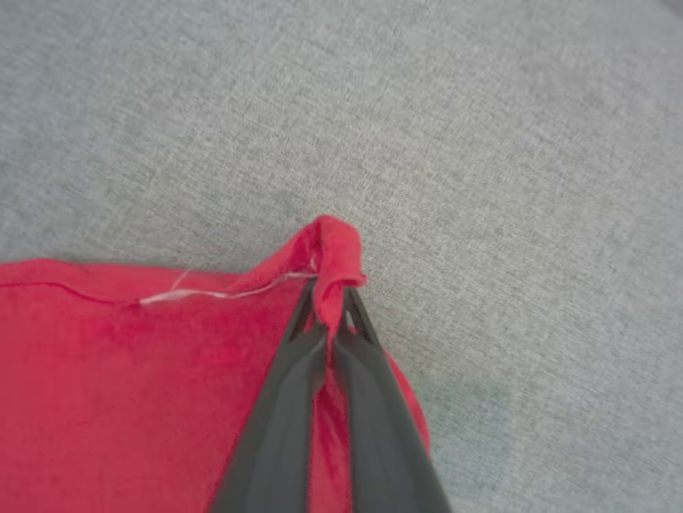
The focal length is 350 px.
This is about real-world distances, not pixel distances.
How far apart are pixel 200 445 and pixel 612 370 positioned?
0.488 feet

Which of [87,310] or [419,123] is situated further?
[419,123]

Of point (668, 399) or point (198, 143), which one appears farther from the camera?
point (668, 399)

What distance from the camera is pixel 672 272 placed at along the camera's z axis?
0.459ft

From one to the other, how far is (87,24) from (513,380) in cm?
18.7

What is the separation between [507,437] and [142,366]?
127mm

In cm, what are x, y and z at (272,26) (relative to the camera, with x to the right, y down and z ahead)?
(-2.3, -7.6, 11.2)

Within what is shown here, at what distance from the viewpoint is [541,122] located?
12.9 centimetres

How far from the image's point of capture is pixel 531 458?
0.433 feet

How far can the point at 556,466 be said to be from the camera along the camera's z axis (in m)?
0.134

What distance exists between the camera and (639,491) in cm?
14.0

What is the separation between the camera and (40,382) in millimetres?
96

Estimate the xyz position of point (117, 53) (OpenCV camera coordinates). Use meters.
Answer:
(-0.071, -0.064, 0.104)

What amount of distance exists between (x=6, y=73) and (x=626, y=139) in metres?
0.215

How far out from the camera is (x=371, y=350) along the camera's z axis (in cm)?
7.6

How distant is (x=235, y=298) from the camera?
0.105 m

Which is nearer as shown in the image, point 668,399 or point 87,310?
point 87,310

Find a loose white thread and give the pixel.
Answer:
[216, 294]
